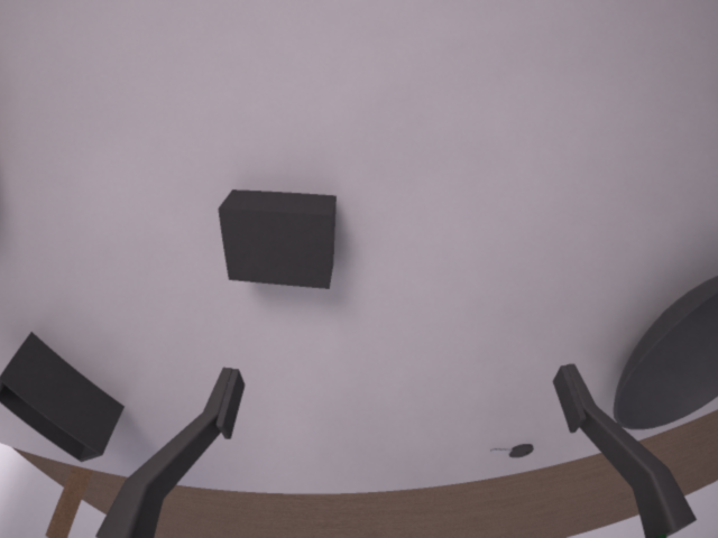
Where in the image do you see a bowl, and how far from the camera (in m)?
[698,348], 0.231 m

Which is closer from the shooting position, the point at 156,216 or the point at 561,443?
the point at 156,216

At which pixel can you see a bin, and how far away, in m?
(57, 400), 0.257 m

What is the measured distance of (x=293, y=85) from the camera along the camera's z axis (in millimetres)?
147

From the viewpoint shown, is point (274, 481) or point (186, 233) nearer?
point (186, 233)

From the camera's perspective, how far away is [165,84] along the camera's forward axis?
0.477 ft

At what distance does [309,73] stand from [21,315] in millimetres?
330

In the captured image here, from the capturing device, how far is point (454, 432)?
30.1cm

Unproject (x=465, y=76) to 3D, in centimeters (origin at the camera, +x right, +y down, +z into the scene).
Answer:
(4.4, -8.0, 14.1)

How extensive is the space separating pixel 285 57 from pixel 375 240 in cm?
9.8

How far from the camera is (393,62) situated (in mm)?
140

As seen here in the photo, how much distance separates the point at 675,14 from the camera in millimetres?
106

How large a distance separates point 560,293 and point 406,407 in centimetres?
14.4

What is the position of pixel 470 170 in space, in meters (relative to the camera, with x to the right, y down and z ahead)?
(0.051, -0.045, 0.167)

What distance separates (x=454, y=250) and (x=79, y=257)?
0.237 meters

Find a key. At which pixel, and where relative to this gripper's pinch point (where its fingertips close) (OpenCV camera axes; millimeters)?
(515, 451), offset (137, 140, 199)

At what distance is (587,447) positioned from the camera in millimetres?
331

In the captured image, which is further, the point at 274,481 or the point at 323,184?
the point at 274,481

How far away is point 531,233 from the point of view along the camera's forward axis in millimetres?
184

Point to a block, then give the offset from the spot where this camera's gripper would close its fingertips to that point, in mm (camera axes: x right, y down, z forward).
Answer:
(278, 238), offset (-51, -51, 48)

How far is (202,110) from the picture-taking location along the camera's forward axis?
15.4 cm
